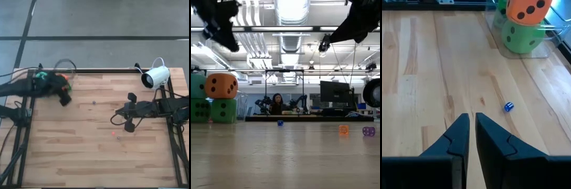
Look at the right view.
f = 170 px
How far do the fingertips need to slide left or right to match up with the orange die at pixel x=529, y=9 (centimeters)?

From here, 14.3 centimeters right.

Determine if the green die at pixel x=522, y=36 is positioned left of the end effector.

No

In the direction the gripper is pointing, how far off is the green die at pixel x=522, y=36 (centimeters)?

Around 34.6 centimeters forward.

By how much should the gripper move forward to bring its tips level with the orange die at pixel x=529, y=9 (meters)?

Something like 0.314 meters.

